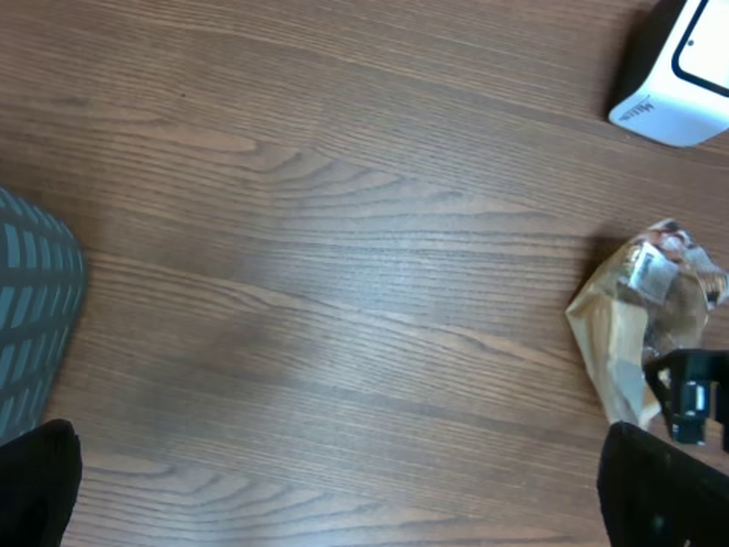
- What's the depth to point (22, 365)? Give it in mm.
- 297 mm.
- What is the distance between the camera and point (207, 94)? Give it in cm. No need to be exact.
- 42 cm, roughly.
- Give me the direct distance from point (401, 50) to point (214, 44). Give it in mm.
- Roughly 164 mm.
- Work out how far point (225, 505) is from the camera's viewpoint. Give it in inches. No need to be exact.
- I'd say 16 in.
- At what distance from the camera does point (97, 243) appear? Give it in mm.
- Somewhere near 398 mm.
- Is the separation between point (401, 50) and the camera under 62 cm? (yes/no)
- Yes
